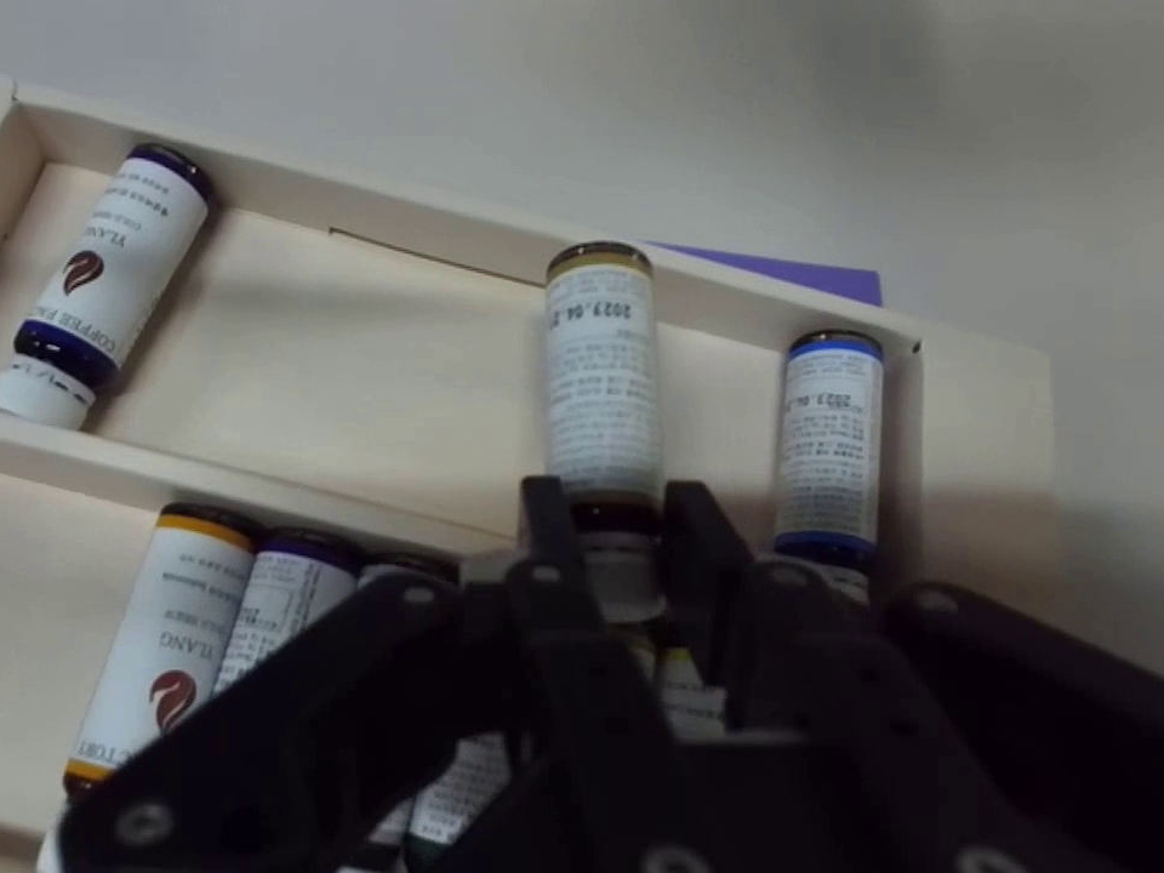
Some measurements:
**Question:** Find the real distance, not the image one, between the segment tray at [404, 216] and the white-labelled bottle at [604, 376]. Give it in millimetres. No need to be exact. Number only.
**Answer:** 86

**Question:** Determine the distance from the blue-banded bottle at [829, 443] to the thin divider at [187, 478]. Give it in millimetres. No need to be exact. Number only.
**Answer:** 157

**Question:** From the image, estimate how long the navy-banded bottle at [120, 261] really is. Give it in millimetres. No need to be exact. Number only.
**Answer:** 77

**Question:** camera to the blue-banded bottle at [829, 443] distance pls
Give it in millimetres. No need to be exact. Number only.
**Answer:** 225

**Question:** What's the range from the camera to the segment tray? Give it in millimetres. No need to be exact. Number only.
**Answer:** 239

